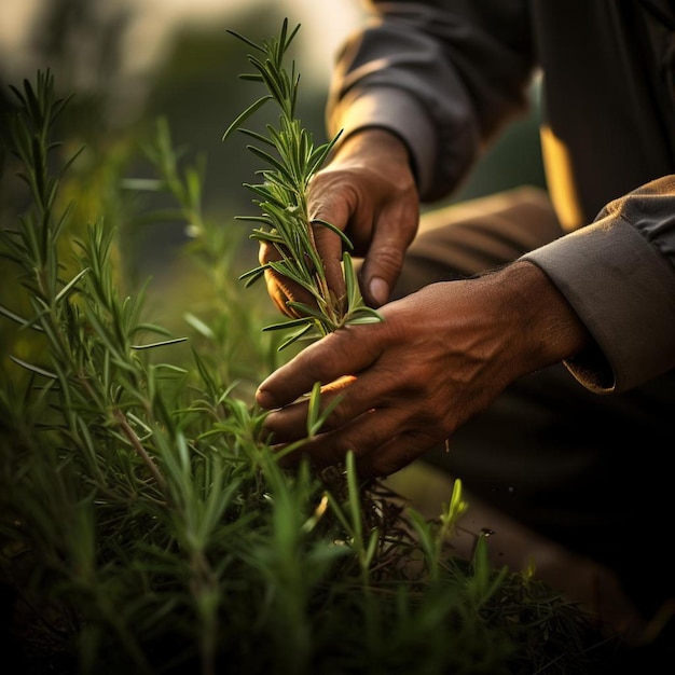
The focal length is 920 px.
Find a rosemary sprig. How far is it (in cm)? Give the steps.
Location: (294, 201)
Opposite edges: (262, 42), (320, 333)
Apparent size = √((320 − 262)² + (333 − 42)²) = 297 px
Real size ≈ 17.0 cm
Distance = focal length × real size / apparent size = 920 × 17.0 / 297 = 52.7 cm
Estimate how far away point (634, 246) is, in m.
0.594
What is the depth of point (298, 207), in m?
0.526
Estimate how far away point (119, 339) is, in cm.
48.1
